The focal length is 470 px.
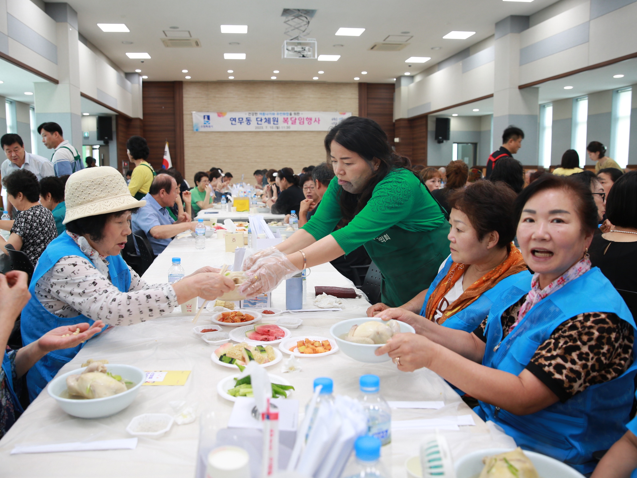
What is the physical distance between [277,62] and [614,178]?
936 centimetres

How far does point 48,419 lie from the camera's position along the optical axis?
1.15 m

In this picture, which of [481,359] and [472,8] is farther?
[472,8]

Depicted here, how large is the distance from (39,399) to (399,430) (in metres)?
0.93

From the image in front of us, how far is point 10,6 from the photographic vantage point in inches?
255

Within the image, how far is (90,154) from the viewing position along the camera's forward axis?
13341 mm

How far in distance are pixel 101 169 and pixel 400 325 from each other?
4.32 feet

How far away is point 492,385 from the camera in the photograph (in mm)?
1143

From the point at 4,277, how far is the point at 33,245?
8.50 feet

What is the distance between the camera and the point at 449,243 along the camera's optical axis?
2272 millimetres

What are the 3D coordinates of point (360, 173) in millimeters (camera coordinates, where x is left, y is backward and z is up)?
(-188, -2084, 292)

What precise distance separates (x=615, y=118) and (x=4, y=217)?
11599 millimetres

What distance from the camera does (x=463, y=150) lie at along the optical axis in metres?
15.0

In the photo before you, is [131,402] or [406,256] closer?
[131,402]

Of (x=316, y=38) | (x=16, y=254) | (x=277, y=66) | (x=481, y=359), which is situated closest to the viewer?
(x=481, y=359)

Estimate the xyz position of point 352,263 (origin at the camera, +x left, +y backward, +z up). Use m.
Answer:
(-0.29, -3.97, -0.21)

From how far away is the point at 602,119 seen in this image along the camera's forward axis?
34.4ft

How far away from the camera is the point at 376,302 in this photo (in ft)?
9.34

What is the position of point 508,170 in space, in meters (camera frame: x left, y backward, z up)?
(-1.67, -4.07, 0.60)

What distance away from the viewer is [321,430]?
0.65 meters

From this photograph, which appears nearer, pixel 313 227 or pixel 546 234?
pixel 546 234

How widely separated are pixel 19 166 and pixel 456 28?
802 cm

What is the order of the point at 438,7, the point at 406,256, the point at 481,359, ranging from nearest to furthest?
the point at 481,359 < the point at 406,256 < the point at 438,7
